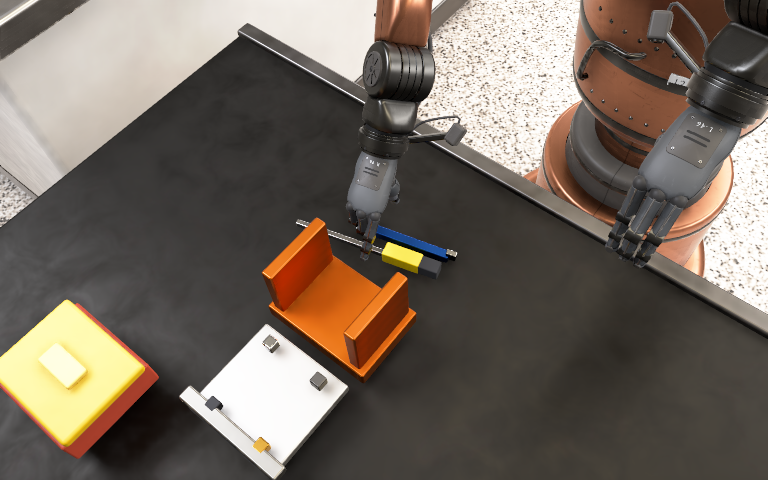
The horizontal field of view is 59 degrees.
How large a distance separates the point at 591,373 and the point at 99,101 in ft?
3.56

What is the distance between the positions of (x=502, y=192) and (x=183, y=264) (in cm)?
48.1

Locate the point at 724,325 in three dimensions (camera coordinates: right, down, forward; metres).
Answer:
(0.447, 0.112, 0.900)

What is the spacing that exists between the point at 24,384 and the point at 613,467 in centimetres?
70.2

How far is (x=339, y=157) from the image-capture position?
1.08 m

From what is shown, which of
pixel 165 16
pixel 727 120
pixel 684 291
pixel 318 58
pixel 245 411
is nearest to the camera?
pixel 727 120

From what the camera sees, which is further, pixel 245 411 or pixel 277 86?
pixel 277 86

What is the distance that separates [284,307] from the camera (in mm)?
870

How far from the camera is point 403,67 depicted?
2.623 ft

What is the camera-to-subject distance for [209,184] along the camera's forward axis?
106.2 centimetres

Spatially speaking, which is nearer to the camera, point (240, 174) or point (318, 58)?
point (240, 174)

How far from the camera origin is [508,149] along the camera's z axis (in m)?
2.11

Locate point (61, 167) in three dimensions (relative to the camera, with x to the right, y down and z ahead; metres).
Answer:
(-0.662, -0.149, 1.406)

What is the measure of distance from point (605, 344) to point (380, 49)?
473 millimetres

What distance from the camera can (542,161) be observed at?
4.913 ft

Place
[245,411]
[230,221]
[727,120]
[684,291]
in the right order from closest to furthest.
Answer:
1. [727,120]
2. [245,411]
3. [684,291]
4. [230,221]

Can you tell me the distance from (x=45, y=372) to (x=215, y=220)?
32.0 centimetres

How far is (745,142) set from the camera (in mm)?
2083

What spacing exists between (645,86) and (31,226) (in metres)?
0.96

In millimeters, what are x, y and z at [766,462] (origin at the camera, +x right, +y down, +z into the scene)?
(451, 262, 807)

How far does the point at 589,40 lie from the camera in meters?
1.11

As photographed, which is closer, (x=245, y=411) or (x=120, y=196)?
(x=245, y=411)

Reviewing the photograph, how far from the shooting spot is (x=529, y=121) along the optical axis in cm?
216.6
